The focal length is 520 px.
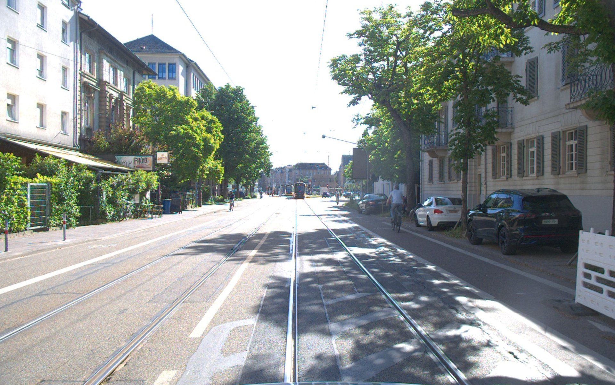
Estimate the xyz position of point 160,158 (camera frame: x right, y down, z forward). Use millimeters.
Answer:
(-10629, -2037, 36195)

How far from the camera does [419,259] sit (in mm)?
12062

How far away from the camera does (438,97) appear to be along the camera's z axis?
20.7 metres

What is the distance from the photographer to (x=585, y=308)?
697cm

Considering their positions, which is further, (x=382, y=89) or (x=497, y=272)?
(x=382, y=89)

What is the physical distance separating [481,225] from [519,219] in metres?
2.51

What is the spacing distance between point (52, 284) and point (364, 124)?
3869 cm

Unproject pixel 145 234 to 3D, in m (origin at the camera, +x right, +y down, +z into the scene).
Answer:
(-6.49, 1.67, 20.05)

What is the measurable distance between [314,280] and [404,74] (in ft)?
64.8

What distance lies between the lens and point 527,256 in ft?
41.4

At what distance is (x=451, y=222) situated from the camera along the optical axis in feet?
67.0

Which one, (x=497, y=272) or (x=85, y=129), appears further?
(x=85, y=129)

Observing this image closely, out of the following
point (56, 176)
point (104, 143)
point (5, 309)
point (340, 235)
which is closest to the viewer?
point (5, 309)

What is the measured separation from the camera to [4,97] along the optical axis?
27.2m

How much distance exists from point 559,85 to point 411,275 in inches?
591

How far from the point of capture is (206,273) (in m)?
9.78

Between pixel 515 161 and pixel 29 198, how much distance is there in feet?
69.4

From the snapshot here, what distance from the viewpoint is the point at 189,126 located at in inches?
1666

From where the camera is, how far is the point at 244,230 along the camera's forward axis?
20215mm

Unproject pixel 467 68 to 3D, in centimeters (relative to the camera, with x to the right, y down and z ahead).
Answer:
(579, -429, 1935)

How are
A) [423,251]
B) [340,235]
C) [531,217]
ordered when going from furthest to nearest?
[340,235] → [423,251] → [531,217]

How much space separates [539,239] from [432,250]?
280 centimetres

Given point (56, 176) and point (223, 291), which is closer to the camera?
point (223, 291)
